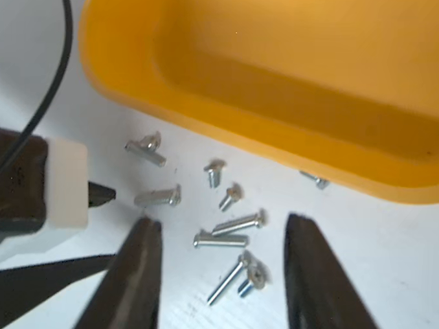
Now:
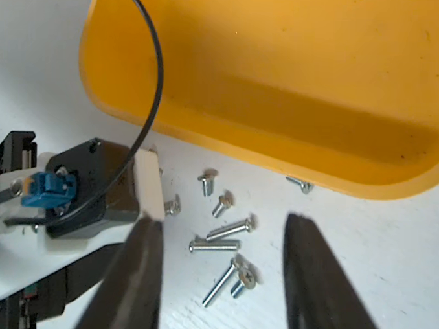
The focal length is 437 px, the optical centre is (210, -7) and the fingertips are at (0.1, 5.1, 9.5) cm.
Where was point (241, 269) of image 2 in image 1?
[249, 268]
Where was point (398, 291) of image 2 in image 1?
[421, 298]
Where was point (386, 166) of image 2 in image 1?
[410, 163]
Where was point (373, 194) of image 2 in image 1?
[397, 195]
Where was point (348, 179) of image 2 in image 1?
[367, 177]
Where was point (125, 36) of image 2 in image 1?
[128, 16]
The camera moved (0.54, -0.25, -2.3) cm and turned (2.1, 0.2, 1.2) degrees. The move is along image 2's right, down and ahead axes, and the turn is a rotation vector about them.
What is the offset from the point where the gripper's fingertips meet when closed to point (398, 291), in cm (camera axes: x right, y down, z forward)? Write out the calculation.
Same point in image 1: (421, 298)
Lens distortion: small
Without the rotation = (421, 298) rotated by (-2.1, -0.2, -1.2) degrees = (431, 317)
Disparity in x = 431 - 398 = 33 px
Pixels from centre = 431 - 210 = 221 px
Depth = (focal length * move right - pixels from centre * move ahead) / disparity = (437 * 0.54 - 221 * (-2.3)) / 33 = (235.98 - (-508.3)) / 33 = 744.28 / 33 = 22.6 cm
Right of the camera ~ 9.7 cm
Down from the camera ~ 14.4 cm
Offset = (right, down, depth) - fingertips = (9.7, 14.4, 22.6) - (0.1, 5.1, 9.5) = (9.6, 9.3, 13.1) cm
If I closed now, would that point be between the fingertips? no
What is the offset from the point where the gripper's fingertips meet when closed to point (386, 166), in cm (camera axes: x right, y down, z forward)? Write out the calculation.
Same point in image 1: (410, 163)
Lens distortion: small
Without the rotation = (410, 163) rotated by (-2.1, -0.2, -1.2) degrees = (415, 177)
Disparity in x = 415 - 386 = 29 px
Pixels from centre = 415 - 210 = 205 px
Depth = (focal length * move right - pixels from centre * move ahead) / disparity = (437 * 0.54 - 205 * (-2.3)) / 29 = (235.98 - (-471.5)) / 29 = 707.48 / 29 = 24.4 cm
Right of the camera ~ 9.8 cm
Down from the camera ~ 9.0 cm
Offset = (right, down, depth) - fingertips = (9.8, 9.0, 24.4) - (0.1, 5.1, 9.5) = (9.7, 3.9, 14.9) cm
If I closed now, would that point be between the fingertips? no
